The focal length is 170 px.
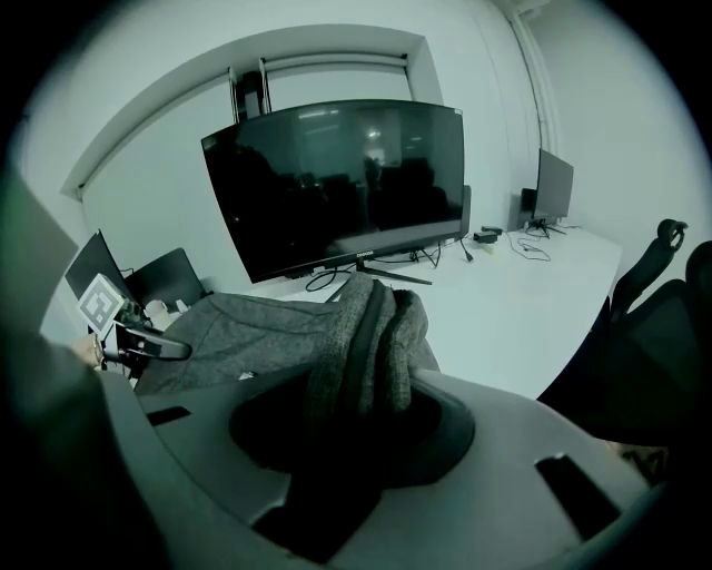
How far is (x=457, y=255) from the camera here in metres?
0.554

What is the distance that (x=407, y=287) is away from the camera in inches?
17.52

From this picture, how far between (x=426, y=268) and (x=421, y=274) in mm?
43

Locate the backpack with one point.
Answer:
(374,334)

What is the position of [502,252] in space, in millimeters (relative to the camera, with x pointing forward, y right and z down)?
(525, 568, -121)

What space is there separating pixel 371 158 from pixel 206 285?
0.932m

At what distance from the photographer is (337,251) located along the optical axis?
41.2 centimetres

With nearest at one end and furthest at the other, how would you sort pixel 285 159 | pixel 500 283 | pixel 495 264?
pixel 285 159, pixel 500 283, pixel 495 264

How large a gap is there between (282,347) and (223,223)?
728 millimetres

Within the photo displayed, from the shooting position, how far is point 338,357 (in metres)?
0.077

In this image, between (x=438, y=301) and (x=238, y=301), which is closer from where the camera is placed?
(x=238, y=301)

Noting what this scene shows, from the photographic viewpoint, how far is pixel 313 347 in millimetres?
217

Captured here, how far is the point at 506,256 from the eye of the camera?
49.4 centimetres

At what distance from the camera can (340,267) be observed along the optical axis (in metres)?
0.599

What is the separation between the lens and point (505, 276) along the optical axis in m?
0.402

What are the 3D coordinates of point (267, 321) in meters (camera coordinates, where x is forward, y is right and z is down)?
(0.239, -0.136, 0.059)

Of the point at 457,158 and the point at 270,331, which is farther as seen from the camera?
the point at 457,158

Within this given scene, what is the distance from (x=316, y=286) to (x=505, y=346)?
504 millimetres
